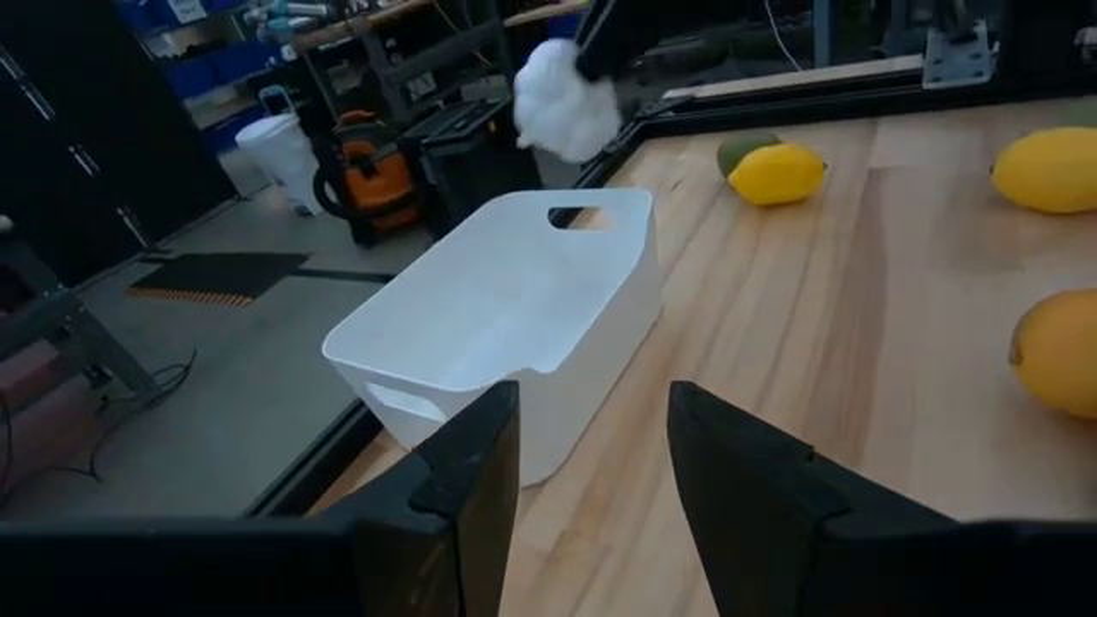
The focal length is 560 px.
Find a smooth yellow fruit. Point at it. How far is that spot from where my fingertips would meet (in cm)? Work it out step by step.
Where the fingertips would meet: pixel (603, 410), depth: about 11.0 cm
Smooth yellow fruit: pixel (1053, 350), depth: about 21.8 cm
Forward = object depth - fingertip depth = 21.8 - 11.0 = 10.8 cm
Right of the fingertips: about 18.8 cm
Down from the fingertips: about -0.4 cm
Distance = sqrt(forward^2 + right^2 + down^2) = sqrt(10.8^2 + 18.8^2 + (-0.4)^2) = 21.7 cm
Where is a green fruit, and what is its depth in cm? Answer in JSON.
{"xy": [737, 146], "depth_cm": 48.2}
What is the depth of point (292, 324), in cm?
238.7
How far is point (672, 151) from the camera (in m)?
0.614
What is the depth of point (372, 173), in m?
2.709
